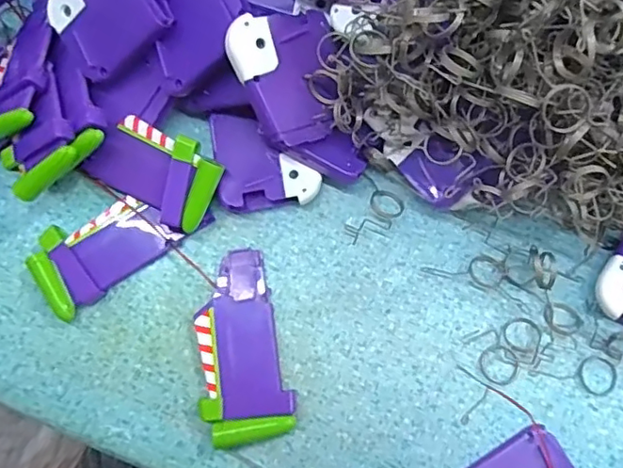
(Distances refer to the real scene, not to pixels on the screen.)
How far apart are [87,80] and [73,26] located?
27 mm

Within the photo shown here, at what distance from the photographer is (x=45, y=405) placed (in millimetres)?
303

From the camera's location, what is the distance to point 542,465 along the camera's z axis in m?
0.266

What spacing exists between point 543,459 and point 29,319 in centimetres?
26.1

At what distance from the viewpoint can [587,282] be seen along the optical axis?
284 mm

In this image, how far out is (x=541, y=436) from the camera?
26.9 centimetres

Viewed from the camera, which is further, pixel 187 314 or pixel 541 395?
pixel 187 314

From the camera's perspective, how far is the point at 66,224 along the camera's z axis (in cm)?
32.0

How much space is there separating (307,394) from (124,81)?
186mm

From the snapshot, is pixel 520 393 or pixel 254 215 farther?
pixel 254 215

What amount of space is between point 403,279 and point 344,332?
0.040m

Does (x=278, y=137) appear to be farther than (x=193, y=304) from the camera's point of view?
No

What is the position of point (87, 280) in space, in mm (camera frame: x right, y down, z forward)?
(-112, 22, 307)

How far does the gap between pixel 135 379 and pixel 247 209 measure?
9.9cm

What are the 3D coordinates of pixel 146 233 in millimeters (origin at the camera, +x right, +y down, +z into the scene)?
(-85, -1, 311)

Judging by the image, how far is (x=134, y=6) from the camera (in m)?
0.281

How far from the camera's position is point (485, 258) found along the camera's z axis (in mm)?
292

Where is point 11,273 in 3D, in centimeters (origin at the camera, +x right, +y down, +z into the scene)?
(-15.3, 1.9, 31.8)

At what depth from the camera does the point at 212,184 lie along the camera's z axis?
0.968 ft

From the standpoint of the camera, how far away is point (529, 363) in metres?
0.280

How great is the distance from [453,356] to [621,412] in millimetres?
84
